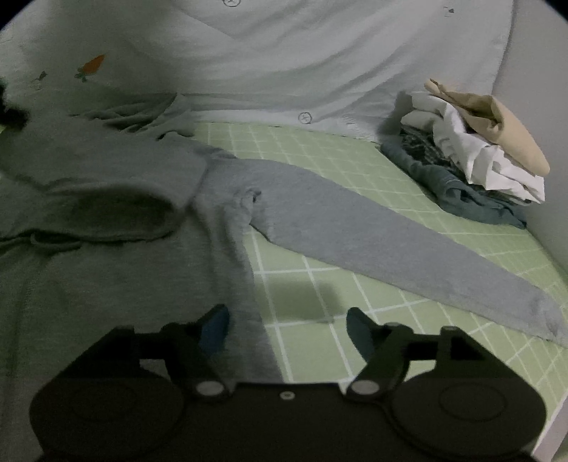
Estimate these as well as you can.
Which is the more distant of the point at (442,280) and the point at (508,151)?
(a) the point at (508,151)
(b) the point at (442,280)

a

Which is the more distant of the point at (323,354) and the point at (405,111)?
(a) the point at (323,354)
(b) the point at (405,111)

b

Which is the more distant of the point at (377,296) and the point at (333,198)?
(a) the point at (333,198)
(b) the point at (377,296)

a

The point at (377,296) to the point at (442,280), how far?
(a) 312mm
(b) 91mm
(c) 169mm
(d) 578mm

b

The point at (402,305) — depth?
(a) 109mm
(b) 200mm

b

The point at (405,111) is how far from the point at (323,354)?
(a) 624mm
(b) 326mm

a

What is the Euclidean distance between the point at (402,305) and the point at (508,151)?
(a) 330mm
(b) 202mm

a

